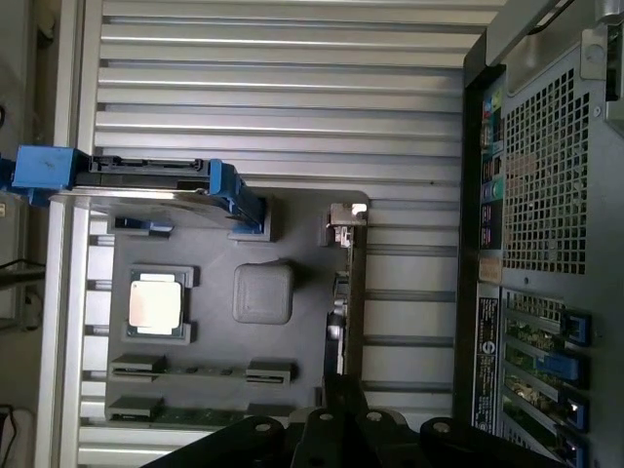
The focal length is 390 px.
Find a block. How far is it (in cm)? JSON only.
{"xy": [262, 292], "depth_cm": 18.9}
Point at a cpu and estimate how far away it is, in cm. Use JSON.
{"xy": [157, 302], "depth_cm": 31.5}
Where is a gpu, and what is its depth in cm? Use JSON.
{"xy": [338, 302], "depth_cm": 26.1}
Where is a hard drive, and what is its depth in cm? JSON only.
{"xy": [146, 190], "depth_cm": 18.3}
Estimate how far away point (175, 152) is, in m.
0.343
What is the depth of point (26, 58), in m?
1.110
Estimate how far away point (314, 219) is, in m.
0.334
